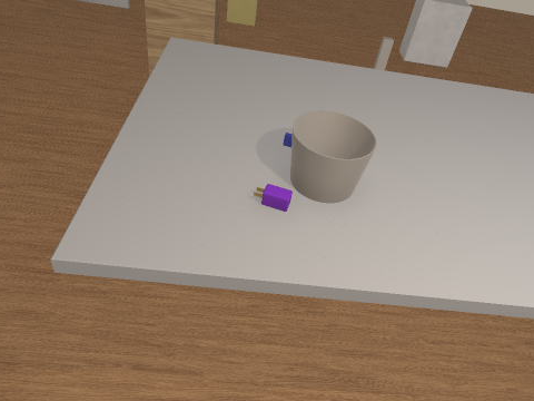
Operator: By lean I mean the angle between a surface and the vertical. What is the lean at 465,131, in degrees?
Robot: about 90°
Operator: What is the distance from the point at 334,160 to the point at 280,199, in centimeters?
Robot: about 9.9 centimeters
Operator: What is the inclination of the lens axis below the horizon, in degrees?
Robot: about 42°
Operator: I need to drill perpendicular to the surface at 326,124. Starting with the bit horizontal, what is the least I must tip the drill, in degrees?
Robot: about 6°
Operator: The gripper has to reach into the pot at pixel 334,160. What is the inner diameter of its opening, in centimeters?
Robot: about 13.0 centimeters
